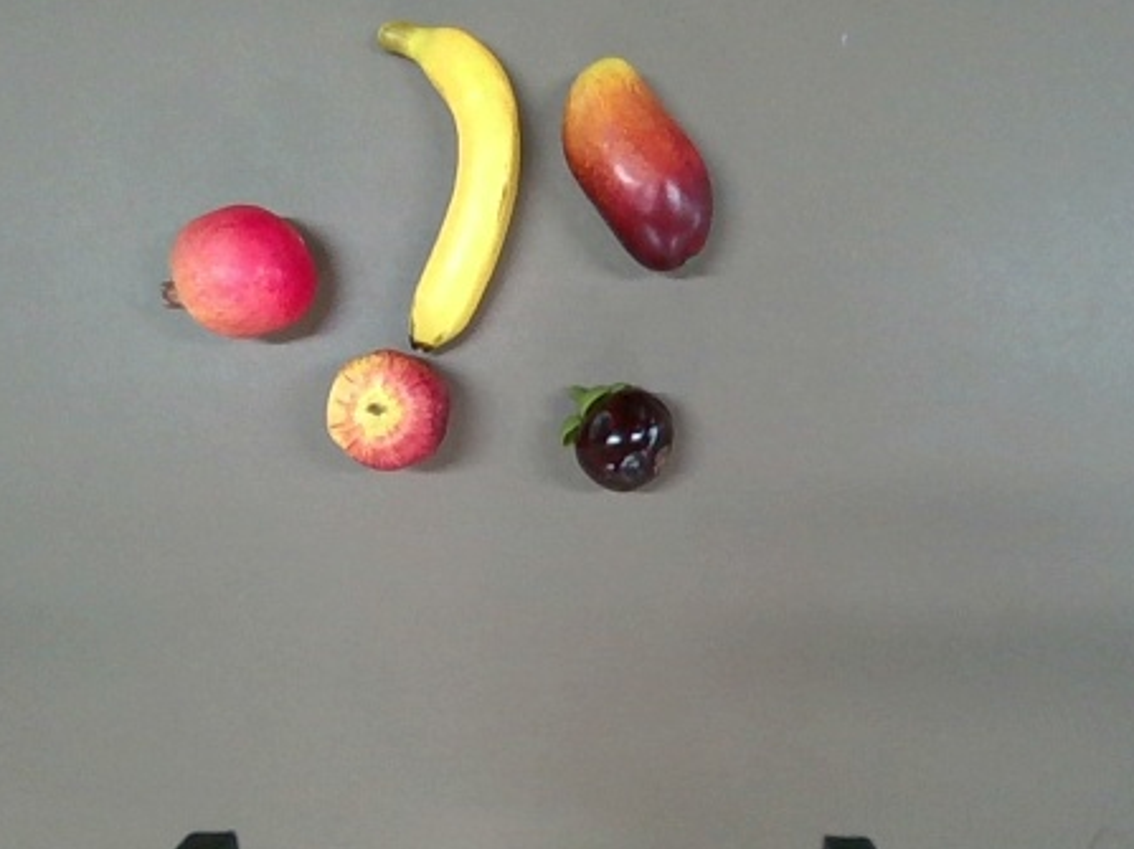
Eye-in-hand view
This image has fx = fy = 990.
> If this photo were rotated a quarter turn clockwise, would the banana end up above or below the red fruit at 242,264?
below
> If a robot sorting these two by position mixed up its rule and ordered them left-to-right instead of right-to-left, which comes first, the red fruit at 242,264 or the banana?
the red fruit
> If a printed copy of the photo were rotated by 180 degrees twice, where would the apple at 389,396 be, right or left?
left
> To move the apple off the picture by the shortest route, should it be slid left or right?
left
